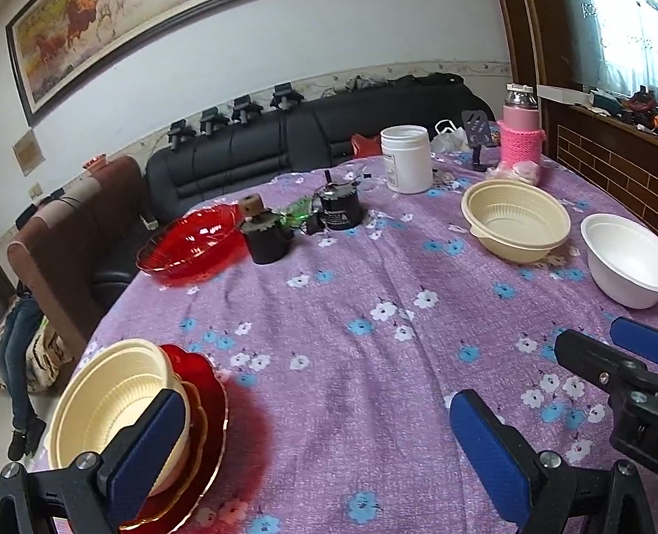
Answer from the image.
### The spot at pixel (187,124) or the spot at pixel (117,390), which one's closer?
spot at pixel (117,390)

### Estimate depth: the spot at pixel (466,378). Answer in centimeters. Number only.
23

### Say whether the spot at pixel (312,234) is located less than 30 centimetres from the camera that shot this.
No.

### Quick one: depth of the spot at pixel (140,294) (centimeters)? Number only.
44

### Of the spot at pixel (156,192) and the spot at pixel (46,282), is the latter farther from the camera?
No.

